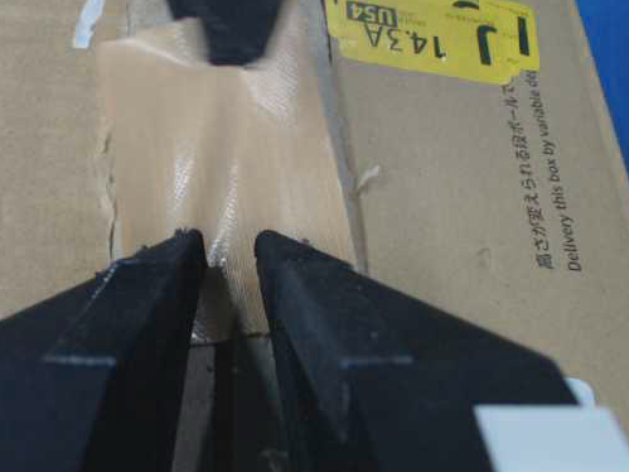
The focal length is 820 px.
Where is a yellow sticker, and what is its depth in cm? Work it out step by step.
Location: (427, 27)
Endpoints: (325, 6), (537, 47)
Apparent size = √((537 - 325)² + (47 - 6)²) = 216 px
Real size ≈ 6.1 cm
Depth = focal length × real size / apparent size = 820 × 6.1 / 216 = 23.2 cm
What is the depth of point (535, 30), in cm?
22.9
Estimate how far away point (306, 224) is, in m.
0.18
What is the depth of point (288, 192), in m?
0.18
